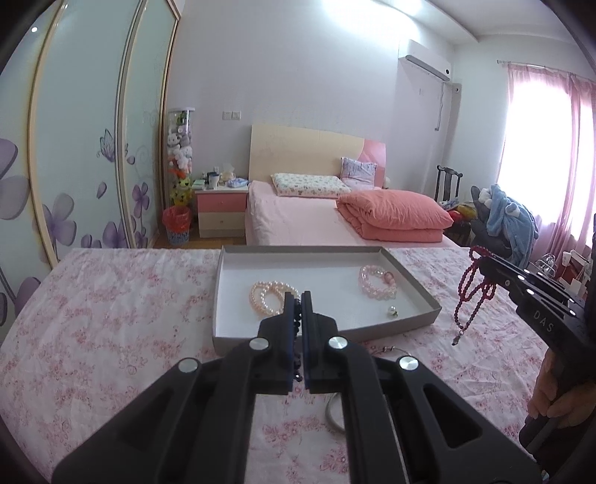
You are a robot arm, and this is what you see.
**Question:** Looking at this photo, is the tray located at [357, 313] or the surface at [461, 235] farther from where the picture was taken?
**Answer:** The surface at [461, 235].

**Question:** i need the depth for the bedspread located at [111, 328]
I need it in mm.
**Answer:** 220 mm.

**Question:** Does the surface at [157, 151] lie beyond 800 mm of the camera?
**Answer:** Yes.

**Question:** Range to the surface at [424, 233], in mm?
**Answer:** 1333 mm.

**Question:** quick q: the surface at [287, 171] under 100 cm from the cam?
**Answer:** No.

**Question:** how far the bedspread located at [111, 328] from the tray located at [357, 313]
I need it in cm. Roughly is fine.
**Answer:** 36 cm.

